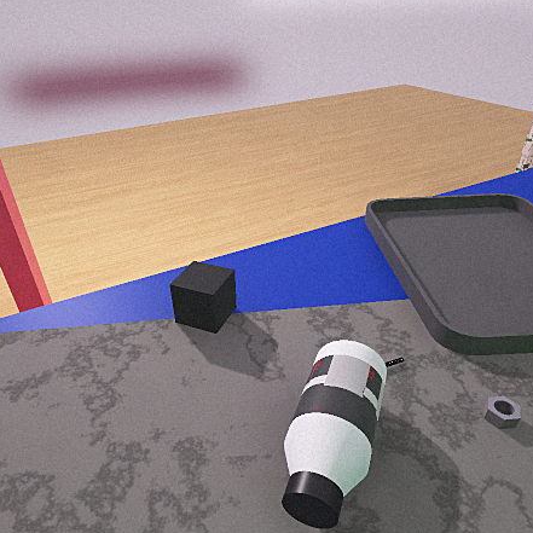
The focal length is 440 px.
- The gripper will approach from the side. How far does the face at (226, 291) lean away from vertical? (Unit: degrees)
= 1
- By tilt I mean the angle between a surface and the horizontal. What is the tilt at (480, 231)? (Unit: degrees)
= 0
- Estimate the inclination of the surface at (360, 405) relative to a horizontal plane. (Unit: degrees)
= 33
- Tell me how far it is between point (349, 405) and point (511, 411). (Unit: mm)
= 129
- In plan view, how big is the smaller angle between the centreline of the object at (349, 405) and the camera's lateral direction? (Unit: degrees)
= 71
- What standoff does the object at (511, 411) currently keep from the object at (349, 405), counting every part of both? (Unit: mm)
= 69
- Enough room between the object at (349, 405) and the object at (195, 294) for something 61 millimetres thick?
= Yes
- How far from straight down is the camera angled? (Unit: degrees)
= 58
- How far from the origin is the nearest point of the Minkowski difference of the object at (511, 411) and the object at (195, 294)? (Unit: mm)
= 211
